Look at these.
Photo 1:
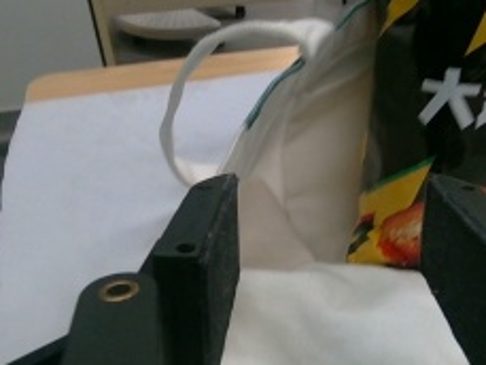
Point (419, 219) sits 7.9 in from the camera.
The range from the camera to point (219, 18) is 85.0 in.
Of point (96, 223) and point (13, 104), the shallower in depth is point (96, 223).
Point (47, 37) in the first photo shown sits 53.3 in from the camera.
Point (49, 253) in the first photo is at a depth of 10.9 in.
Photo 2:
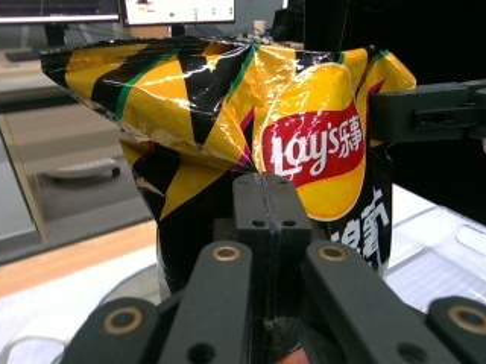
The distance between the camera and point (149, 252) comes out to 20.4 in.
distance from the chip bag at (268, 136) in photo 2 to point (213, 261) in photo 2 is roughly 2.8 in
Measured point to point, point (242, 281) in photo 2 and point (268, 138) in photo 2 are 3.0 in apart.
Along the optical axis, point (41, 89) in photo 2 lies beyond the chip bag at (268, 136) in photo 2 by 41.6 in.
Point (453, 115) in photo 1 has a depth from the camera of 7.1 in.
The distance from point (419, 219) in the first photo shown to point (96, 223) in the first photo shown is 7.6 in.
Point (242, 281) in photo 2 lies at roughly 2.4 in from the camera.
